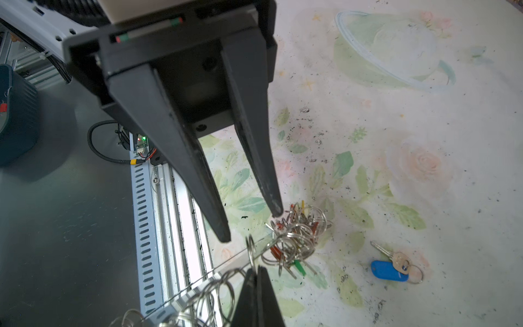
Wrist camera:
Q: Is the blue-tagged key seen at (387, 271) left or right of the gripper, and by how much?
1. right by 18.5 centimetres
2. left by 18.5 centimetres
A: 1
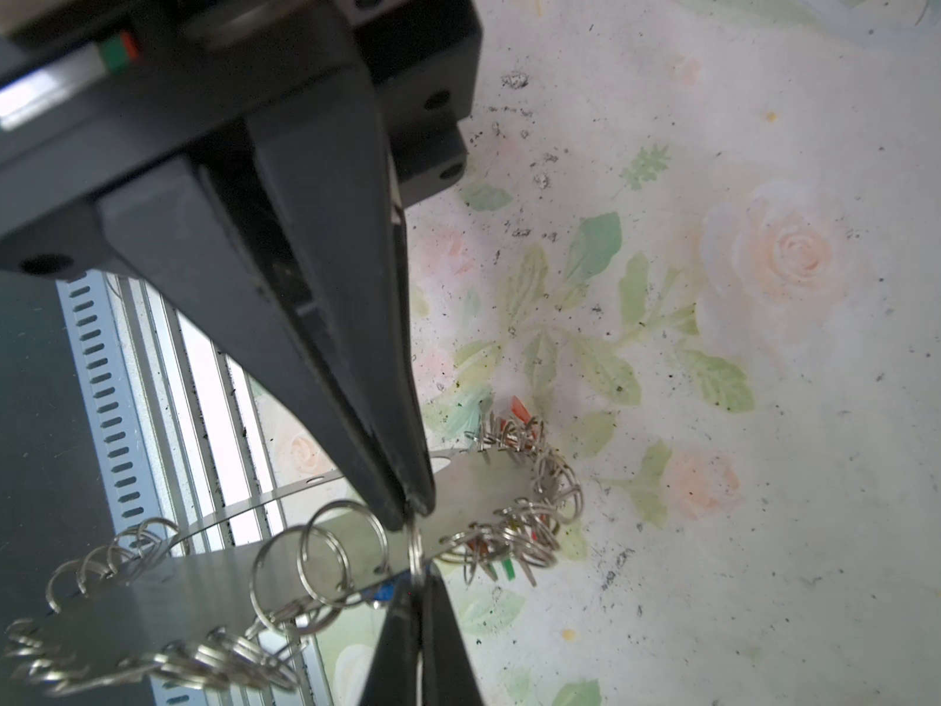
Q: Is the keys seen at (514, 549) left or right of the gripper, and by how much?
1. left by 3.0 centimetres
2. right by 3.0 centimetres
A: 2
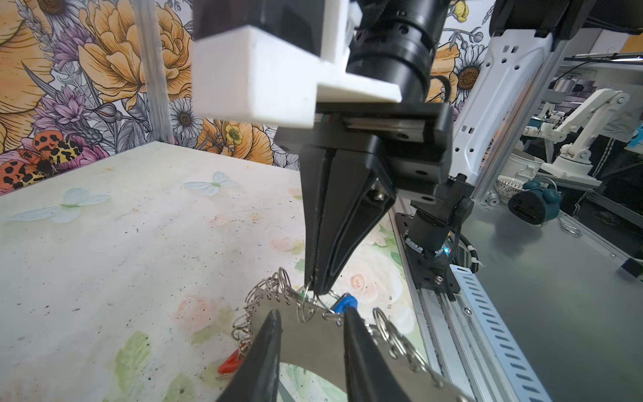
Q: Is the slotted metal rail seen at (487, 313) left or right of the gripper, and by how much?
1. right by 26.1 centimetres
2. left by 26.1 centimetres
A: 1
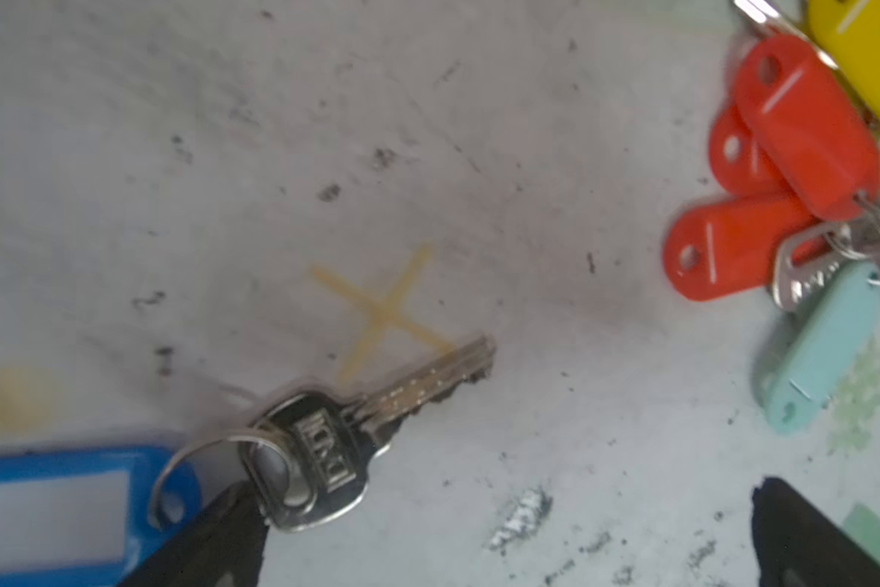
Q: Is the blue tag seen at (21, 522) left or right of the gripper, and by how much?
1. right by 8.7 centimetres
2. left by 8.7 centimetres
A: 2
